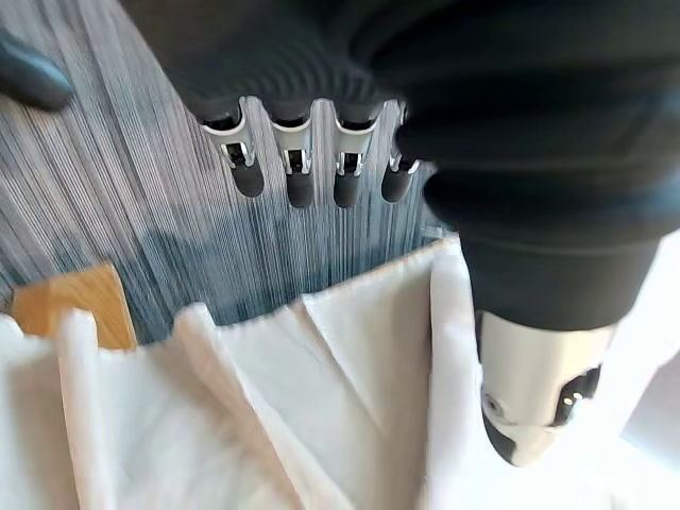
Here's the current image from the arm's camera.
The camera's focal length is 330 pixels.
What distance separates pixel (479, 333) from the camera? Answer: 9.5cm
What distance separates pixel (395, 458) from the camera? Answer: 28.9cm
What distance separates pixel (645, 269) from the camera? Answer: 6.7cm
